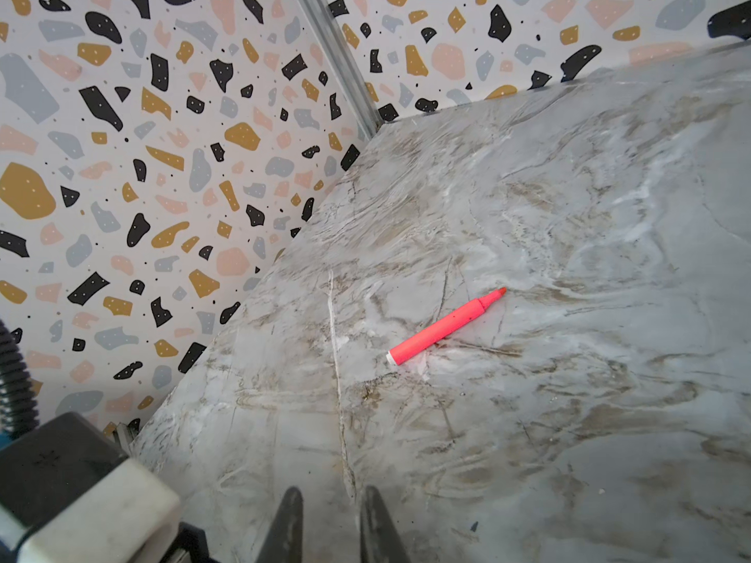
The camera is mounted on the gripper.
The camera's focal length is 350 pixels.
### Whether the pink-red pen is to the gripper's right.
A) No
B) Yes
B)

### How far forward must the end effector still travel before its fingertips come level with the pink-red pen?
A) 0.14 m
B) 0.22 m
B)

